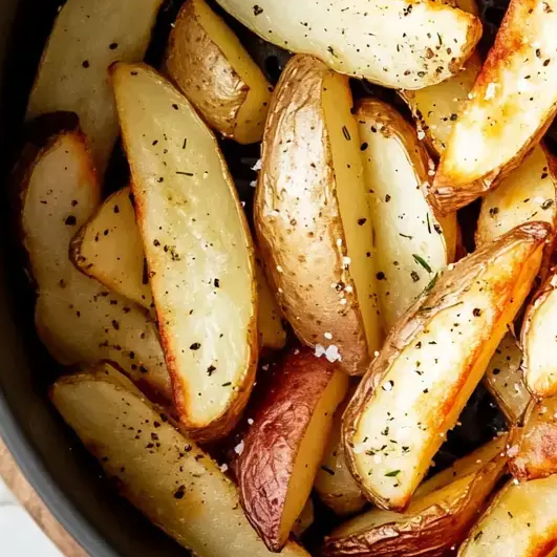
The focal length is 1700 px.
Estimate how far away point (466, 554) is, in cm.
36.6
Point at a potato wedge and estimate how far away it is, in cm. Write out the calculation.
Pixel: (191, 248)
Endpoints: (149, 67), (227, 431)
Size in pixels = √((227 - 149)² + (431 - 67)²) = 372 px
True size ≈ 7.9 cm
Depth = focal length × true size / size in pixels = 1700 × 7.9 / 372 = 36.1 cm
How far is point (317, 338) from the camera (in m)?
0.367
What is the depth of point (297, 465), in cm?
36.0
